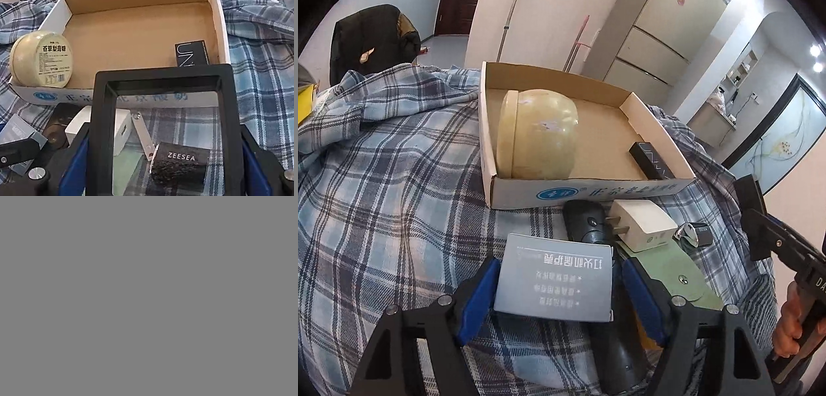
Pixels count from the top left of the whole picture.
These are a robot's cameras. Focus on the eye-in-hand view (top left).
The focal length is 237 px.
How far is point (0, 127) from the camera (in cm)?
21.7
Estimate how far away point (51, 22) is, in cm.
31.9
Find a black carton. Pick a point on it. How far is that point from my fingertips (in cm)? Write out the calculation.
Where the fingertips would meet: pixel (163, 131), depth ≈ 12.9 cm
Black carton: pixel (192, 53), depth ≈ 25.2 cm
Ahead = object depth - fingertip depth = 25.2 - 12.9 = 12.3 cm
Right of the fingertips ≈ 3.1 cm
Down from the fingertips ≈ -5.0 cm
Straight-line distance = √(ahead² + right² + down²) = √(12.3² + 3.1² + (-5.0)²) = 13.6 cm
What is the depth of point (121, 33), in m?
0.322
